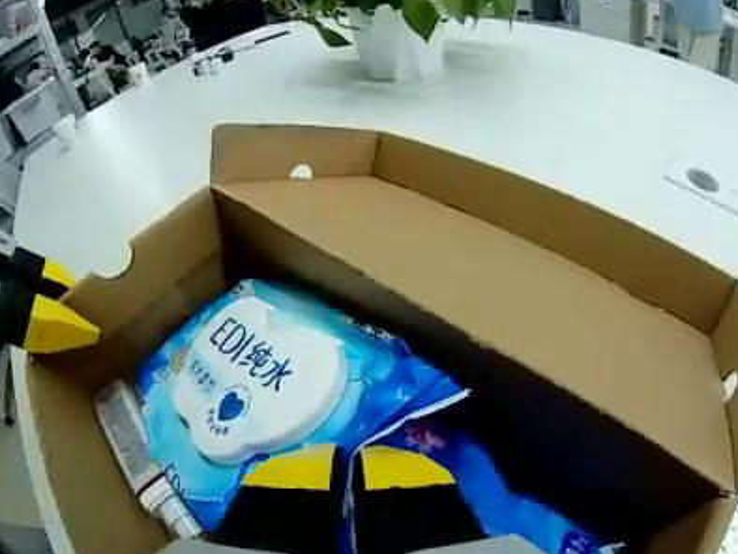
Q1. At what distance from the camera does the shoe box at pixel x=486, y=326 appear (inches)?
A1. It's 5.1 in away.

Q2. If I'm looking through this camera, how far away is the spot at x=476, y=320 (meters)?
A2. 0.132 m.

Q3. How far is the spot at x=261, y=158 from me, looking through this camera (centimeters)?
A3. Depth: 24.8 cm.

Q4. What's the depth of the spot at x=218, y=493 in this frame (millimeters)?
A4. 125 mm, roughly.

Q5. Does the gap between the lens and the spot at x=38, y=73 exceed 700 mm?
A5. yes

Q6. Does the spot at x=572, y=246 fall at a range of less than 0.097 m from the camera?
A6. no

